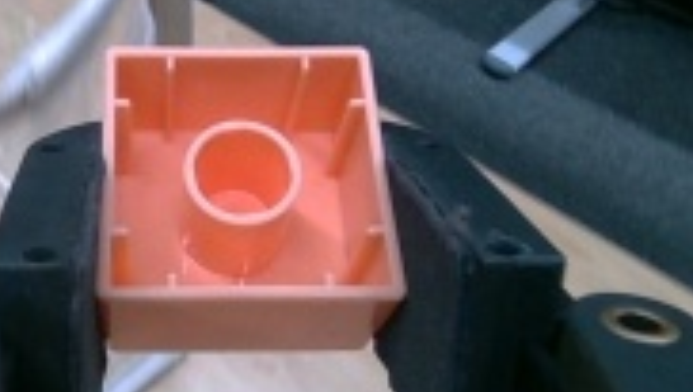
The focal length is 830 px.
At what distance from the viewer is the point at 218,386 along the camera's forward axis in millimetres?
324

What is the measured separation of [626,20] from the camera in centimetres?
196.6

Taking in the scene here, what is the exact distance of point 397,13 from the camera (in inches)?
69.14

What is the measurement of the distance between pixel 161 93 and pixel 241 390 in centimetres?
24.6

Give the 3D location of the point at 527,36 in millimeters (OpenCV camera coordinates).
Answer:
(352, -325, 1760)

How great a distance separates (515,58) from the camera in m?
1.692

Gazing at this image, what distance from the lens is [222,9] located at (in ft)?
5.302

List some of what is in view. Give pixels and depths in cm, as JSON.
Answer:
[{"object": "orange block", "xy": [245, 192], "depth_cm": 9.7}]

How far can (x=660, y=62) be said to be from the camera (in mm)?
1878

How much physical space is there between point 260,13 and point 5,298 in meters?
1.619

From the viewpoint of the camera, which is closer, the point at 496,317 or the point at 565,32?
the point at 496,317

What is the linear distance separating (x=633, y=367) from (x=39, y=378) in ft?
0.150

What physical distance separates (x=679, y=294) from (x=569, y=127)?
1.228 m

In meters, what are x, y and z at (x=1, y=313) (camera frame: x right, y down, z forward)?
(-0.028, 0.010, 0.065)

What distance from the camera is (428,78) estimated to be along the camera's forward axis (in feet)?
5.330

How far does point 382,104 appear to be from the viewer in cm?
153.5

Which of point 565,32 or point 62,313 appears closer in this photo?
point 62,313

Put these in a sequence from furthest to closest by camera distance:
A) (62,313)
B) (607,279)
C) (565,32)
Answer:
(565,32) → (607,279) → (62,313)
